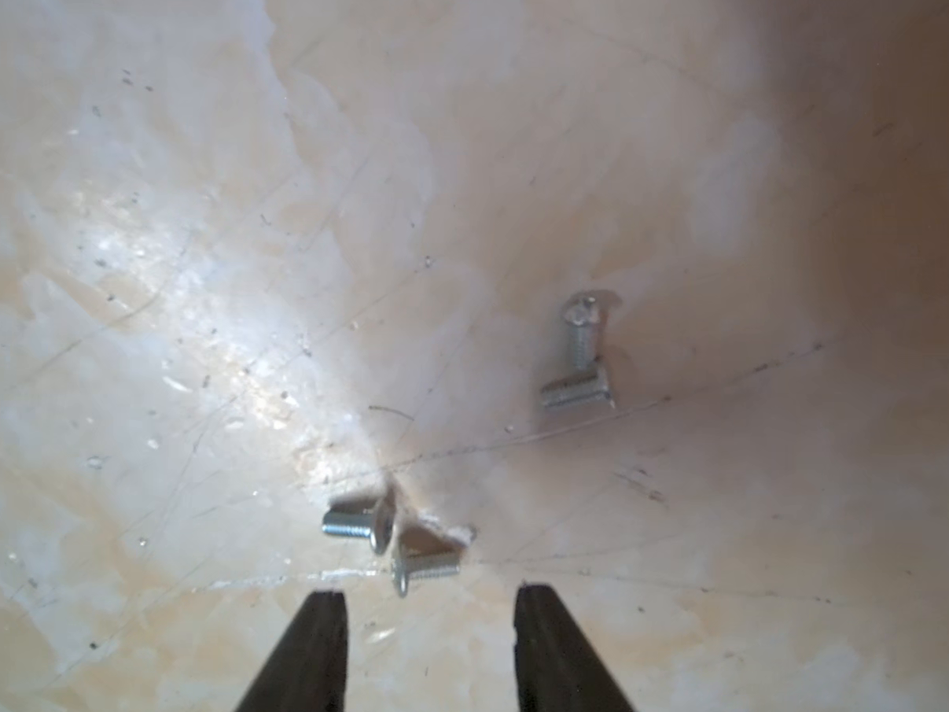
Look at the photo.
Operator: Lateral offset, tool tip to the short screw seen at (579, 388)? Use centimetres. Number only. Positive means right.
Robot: 3.6
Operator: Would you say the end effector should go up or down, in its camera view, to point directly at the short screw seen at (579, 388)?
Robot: up
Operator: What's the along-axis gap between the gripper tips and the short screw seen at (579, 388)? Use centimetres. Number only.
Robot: 4.2
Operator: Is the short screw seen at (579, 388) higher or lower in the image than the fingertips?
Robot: higher
